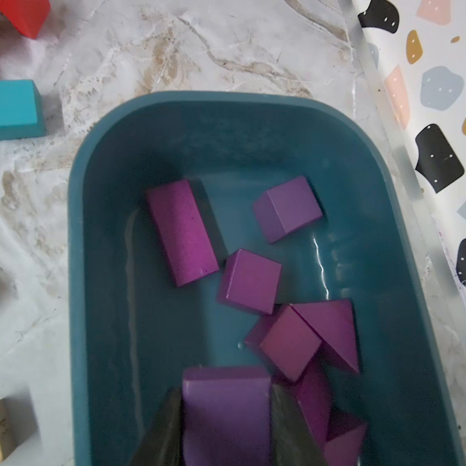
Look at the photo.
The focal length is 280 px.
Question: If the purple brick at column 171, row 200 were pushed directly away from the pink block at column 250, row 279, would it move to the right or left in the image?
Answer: left

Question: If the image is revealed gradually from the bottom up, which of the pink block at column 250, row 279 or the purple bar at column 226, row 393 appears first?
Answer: the purple bar

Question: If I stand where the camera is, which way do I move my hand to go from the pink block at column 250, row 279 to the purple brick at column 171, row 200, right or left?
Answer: left

